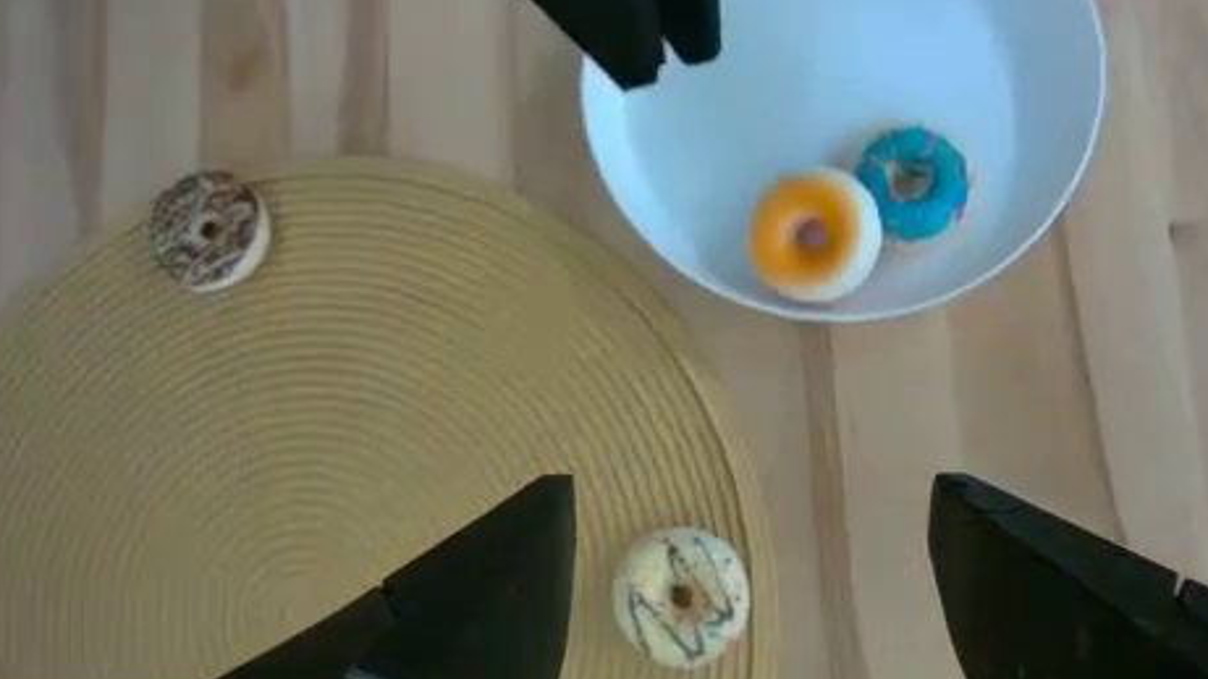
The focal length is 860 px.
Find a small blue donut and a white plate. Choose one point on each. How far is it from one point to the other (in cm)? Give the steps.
Small blue donut: pixel (913, 169), depth ≈ 31.9 cm
White plate: pixel (907, 11), depth ≈ 34.3 cm
Difference across the image ≈ 7.0 cm
Depth difference = 34.3 − 31.9 = 2.4 cm
Straight-line distance = √(difference across the image² + depth difference²) = √(7.0² + 2.4²) = 7.4 cm
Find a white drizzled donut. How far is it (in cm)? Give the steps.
Location: (679, 585)
Edge pixels: (681, 528), (681, 667)
Span in the image = 667 − 528 = 139 px
Actual span ≈ 4.8 cm
Distance from the camera = focal length × actual span ÷ span in the image = 860 × 4.8 ÷ 139 = 29.7 cm
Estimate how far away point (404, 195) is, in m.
0.35
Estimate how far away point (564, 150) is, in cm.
35.1
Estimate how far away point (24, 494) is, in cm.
35.0
